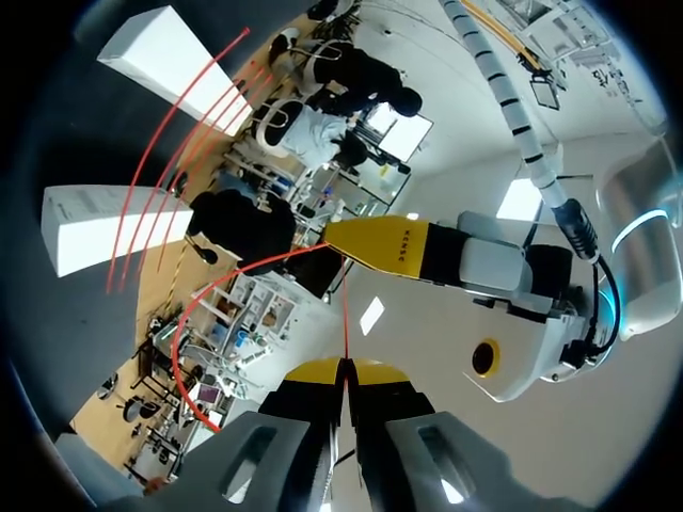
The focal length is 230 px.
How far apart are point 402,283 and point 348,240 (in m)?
3.572

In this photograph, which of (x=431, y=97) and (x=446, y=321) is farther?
(x=431, y=97)

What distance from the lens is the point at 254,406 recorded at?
4.906 meters

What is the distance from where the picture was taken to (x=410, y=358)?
227.1cm

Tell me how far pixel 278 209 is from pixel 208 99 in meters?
1.271

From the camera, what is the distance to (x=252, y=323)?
465.3cm

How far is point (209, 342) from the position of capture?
3.205 metres

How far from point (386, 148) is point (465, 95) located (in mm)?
1359

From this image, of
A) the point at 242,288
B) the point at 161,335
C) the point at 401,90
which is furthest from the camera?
the point at 242,288

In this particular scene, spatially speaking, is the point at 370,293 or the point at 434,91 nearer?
the point at 434,91

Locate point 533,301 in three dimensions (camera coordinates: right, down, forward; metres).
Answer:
(0.096, 0.021, 0.085)

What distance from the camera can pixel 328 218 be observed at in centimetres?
312.3

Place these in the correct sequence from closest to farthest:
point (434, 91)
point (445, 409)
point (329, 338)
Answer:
point (445, 409), point (434, 91), point (329, 338)

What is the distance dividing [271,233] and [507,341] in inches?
53.26

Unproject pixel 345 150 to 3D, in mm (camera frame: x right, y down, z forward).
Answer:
(-10, -660, 1241)

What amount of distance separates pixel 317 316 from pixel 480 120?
4.868m

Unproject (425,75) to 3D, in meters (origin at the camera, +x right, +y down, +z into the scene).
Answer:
(0.982, -2.326, 1.974)

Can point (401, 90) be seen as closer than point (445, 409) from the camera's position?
Yes

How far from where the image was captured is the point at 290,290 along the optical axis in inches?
193.26

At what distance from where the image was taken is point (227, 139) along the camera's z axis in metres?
1.530

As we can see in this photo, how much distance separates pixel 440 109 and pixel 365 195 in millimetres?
3619

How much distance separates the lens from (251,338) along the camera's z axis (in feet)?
8.818

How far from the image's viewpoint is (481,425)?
1026mm
